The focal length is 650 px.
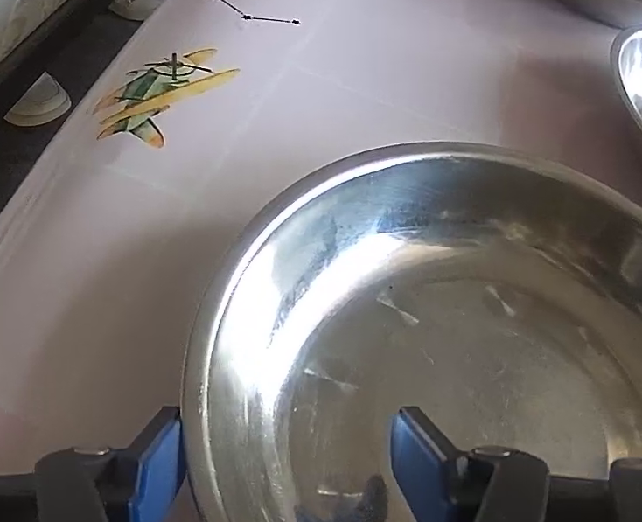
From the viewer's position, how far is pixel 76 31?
688 mm

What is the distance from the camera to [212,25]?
30.7 centimetres

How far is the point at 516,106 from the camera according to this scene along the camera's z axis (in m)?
0.316

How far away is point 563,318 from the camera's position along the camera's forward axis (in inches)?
8.22

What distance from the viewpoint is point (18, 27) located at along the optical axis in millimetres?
591

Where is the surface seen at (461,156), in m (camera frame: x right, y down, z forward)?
(0.045, -0.033, 0.204)

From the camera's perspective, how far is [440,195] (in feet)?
0.683

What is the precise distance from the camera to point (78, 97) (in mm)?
959

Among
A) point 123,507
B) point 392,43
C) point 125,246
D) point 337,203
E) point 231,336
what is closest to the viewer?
point 123,507

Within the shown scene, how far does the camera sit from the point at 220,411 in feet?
0.490

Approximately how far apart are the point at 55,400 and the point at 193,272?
65mm

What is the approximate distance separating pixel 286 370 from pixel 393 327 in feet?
0.123

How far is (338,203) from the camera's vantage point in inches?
7.63

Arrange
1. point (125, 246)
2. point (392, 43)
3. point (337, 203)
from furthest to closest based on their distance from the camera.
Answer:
point (392, 43) → point (125, 246) → point (337, 203)

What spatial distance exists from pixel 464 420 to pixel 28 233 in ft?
0.550

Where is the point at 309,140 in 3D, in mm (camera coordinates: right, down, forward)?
(-5, -51, 270)

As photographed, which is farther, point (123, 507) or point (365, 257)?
point (365, 257)

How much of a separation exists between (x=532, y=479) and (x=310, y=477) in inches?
3.36

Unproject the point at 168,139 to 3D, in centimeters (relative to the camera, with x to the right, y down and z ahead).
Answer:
(-6.1, -4.9, 25.5)

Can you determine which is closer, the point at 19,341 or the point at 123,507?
the point at 123,507

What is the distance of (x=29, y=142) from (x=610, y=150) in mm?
825

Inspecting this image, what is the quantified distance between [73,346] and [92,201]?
0.200ft

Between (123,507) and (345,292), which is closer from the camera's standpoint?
(123,507)
